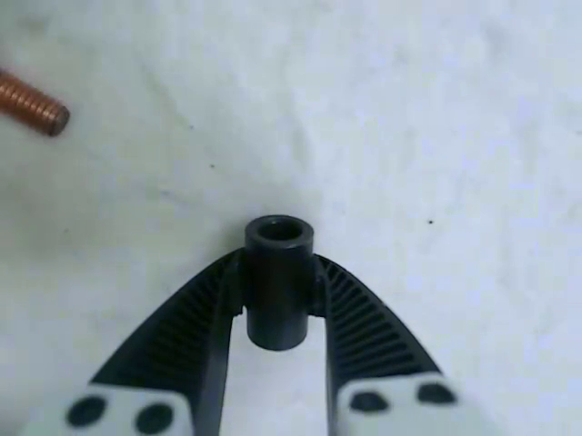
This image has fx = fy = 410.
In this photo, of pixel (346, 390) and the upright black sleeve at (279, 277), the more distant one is the upright black sleeve at (279, 277).
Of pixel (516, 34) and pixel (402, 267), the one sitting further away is pixel (402, 267).
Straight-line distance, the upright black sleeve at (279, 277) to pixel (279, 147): 3.8 centimeters.
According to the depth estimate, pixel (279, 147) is 12.0 centimeters from the camera.
